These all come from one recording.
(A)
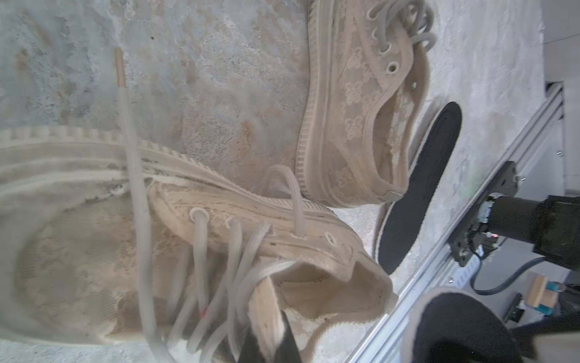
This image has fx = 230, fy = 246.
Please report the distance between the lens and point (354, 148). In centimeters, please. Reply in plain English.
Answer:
Maybe 17.5 centimetres.
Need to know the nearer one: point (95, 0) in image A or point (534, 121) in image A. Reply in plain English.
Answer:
Point (95, 0) in image A is nearer.
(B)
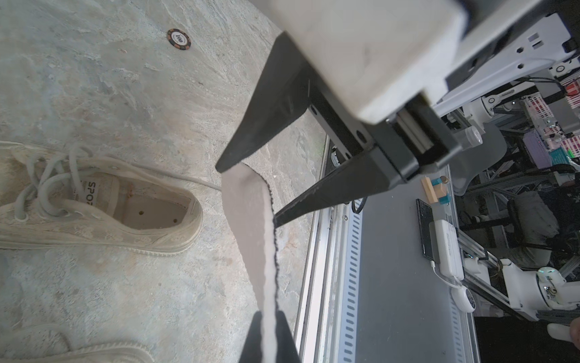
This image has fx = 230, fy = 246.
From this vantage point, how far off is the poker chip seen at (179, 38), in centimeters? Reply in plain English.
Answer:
The camera is 39.2 centimetres from the poker chip seen at (179, 38).
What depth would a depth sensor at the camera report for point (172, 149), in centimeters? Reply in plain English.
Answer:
Its depth is about 32.0 centimetres.
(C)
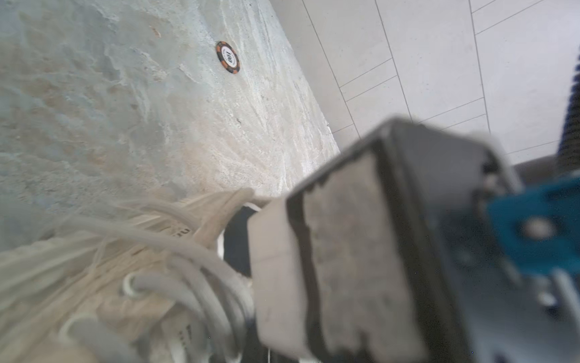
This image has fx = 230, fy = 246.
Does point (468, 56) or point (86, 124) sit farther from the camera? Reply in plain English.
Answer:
Point (468, 56) is the more distant one.
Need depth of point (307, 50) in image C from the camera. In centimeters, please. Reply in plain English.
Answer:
Roughly 55.3 centimetres.
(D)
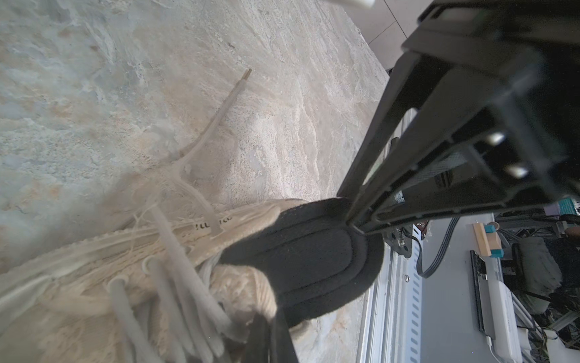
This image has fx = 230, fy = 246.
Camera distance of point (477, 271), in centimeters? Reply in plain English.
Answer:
It's about 54.4 centimetres away.
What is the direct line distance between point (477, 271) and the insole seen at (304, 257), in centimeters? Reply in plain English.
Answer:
It comes to 59.7 centimetres.
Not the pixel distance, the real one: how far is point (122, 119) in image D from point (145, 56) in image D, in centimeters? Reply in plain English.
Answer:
5.8 centimetres or so.
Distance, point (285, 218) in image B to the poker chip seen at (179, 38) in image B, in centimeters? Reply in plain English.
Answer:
~39.2 centimetres
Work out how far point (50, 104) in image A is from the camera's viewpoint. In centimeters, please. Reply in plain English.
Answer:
13.1 centimetres or so.
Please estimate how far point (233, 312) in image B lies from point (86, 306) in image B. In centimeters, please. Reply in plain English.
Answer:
They're about 16.6 centimetres apart.
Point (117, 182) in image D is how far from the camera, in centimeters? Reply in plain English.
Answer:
Its depth is about 14.1 centimetres.
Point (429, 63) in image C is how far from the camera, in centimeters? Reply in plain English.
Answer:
Roughly 52.4 centimetres.
